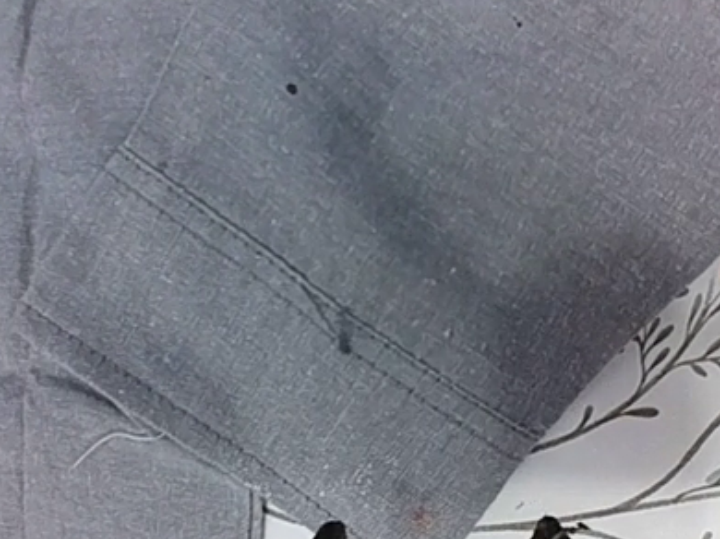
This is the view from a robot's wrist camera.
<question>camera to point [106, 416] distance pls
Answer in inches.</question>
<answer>6.1</answer>
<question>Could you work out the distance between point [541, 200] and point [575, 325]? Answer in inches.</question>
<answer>1.1</answer>
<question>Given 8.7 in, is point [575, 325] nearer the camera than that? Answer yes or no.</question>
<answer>Yes</answer>
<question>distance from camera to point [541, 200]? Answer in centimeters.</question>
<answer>13.1</answer>
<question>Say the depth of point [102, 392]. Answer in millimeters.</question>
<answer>155</answer>
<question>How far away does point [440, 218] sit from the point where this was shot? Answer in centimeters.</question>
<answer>13.6</answer>
